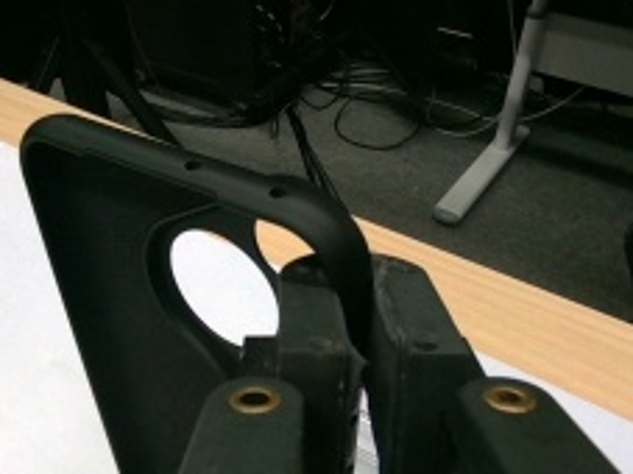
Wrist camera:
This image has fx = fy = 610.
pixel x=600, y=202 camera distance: 5.2 feet.
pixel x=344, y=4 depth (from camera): 6.7 feet.
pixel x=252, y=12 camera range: 5.2 feet.
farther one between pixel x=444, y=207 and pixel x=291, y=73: Pixel x=291, y=73.
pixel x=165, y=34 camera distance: 5.5 feet.
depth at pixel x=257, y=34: 5.5 feet.
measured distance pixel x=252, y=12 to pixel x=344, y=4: 1.8 feet.
